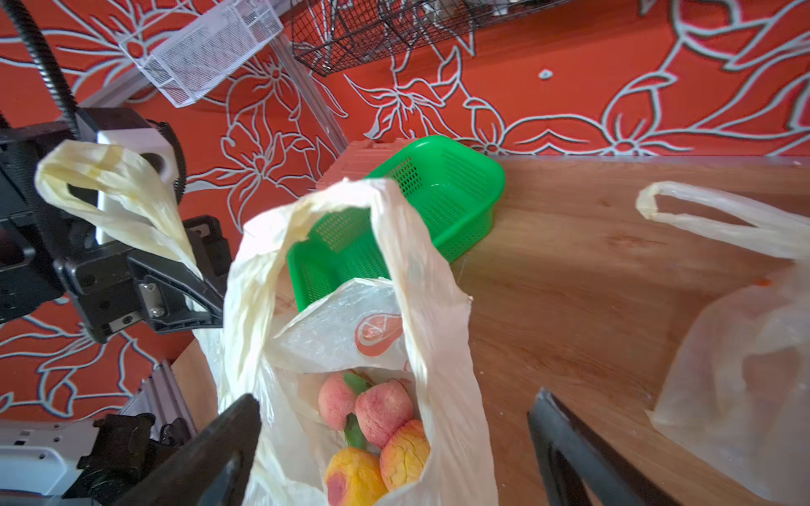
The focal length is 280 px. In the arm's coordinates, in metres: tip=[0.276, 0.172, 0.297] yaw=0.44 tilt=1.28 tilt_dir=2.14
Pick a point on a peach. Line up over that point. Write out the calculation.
Peach: pixel (384, 406)
Where the gripper would land: (515, 505)
Offset right in the image ≈ -0.104 m
Offset up in the image ≈ 0.071 m
Image right, in the arm's axes = (cos(yaw), sin(yaw)) = (cos(0.44), sin(0.44)) = (0.905, 0.426)
Image up, in the arm's axes = (-sin(yaw), cos(yaw)) = (-0.426, 0.905)
Move = offset right × image right + offset up × image up = -0.104 × (0.905, 0.426) + 0.071 × (-0.426, 0.905) = (-0.124, 0.020) m
Target = tip + move = (0.276, 0.172) + (-0.124, 0.020) = (0.152, 0.192) m
Distance to move = √((-0.124)² + 0.020²) = 0.126 m
Lined up to begin with (within 0.02 m)? 0.126 ≥ 0.02, so no
